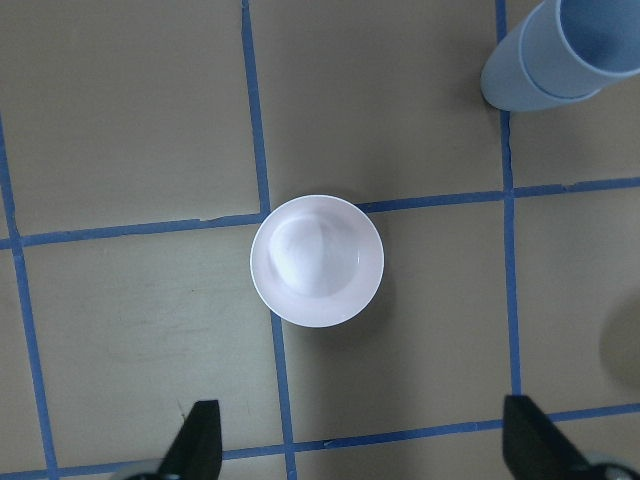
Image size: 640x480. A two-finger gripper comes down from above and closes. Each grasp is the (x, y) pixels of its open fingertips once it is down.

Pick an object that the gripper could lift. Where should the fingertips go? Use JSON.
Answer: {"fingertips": [[338, 252], [388, 243]]}

